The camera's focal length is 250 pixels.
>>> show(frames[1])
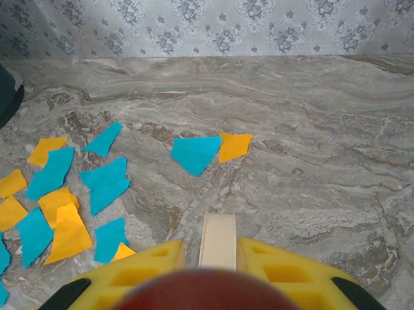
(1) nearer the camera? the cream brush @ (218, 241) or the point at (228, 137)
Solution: Going with the cream brush @ (218, 241).
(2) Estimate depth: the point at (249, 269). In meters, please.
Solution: Its depth is about 0.07 meters.
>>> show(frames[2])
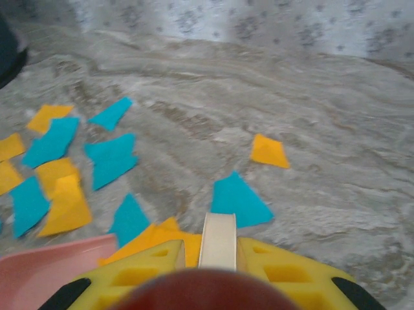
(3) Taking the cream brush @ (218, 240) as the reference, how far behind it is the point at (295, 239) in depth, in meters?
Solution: Close to 0.19 meters.
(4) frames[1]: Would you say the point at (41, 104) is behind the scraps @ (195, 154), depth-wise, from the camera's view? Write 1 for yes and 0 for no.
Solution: 1
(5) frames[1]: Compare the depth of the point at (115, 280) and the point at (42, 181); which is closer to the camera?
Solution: I'd say the point at (115, 280).
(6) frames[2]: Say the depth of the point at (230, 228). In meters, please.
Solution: About 0.09 meters.
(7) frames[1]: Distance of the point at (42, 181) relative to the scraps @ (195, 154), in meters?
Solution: Looks like 0.24 meters.
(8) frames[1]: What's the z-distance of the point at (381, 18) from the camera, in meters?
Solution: That's 0.42 meters.
